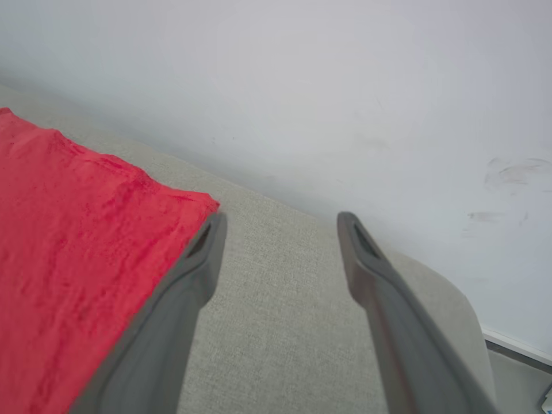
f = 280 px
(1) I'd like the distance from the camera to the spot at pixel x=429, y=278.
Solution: about 37.5 cm
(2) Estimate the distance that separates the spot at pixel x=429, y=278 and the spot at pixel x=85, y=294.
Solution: about 39.7 cm
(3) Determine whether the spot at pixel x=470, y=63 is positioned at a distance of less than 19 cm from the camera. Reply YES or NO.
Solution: NO
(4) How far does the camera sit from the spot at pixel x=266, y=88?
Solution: about 40.8 cm
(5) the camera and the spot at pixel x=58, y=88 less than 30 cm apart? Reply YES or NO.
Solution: NO
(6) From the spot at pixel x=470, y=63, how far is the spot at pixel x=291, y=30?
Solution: about 21.6 cm
